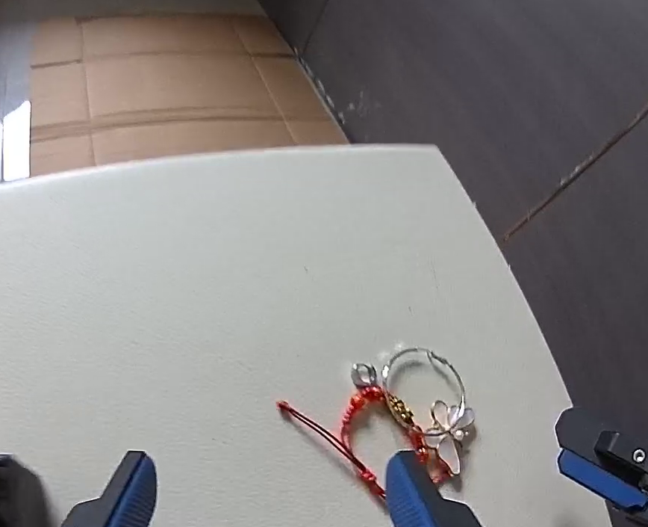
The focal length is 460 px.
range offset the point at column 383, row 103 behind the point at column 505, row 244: 210 mm
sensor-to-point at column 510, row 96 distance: 670 mm
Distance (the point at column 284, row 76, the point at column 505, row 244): 706 mm
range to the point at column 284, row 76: 1115 mm
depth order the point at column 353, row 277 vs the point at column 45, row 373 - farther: The point at column 353, row 277
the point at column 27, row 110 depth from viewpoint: 777 mm
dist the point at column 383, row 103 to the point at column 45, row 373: 894 mm
